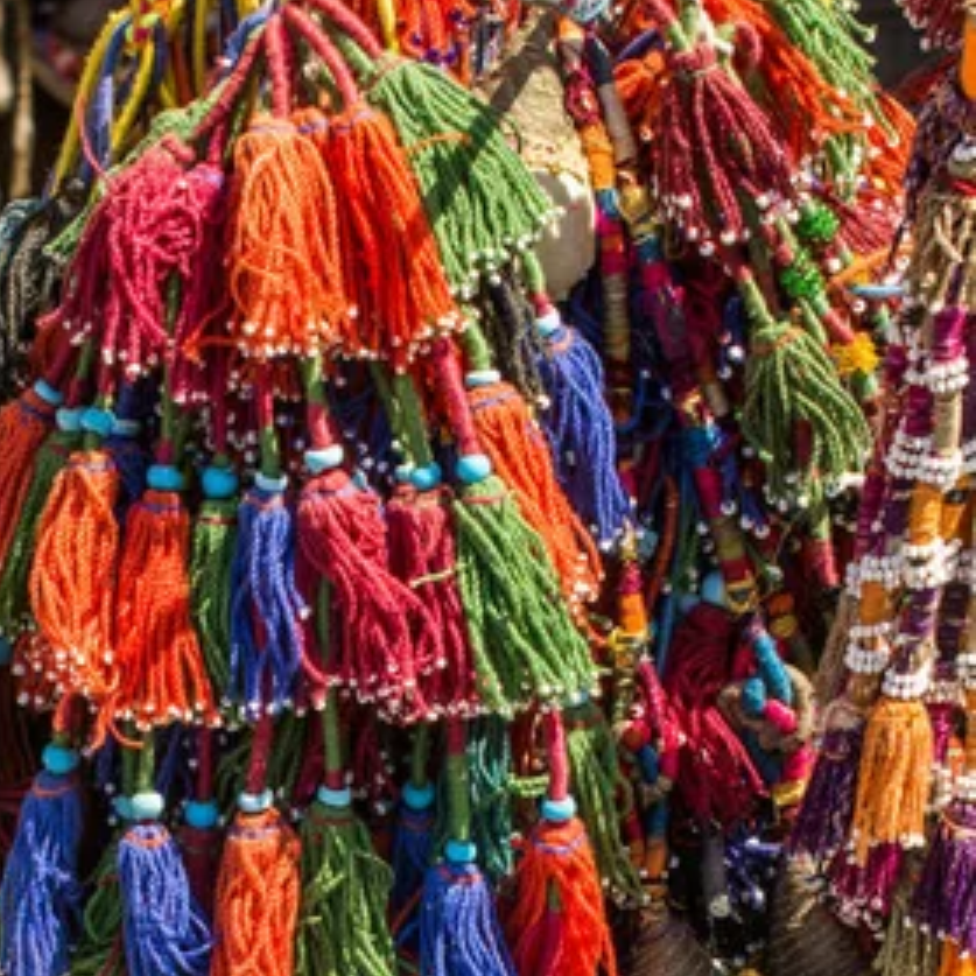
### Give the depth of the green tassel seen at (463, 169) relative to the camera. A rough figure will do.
114 centimeters

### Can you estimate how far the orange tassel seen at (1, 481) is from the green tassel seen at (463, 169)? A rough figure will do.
16 centimeters

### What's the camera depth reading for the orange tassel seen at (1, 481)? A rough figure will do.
119 centimeters

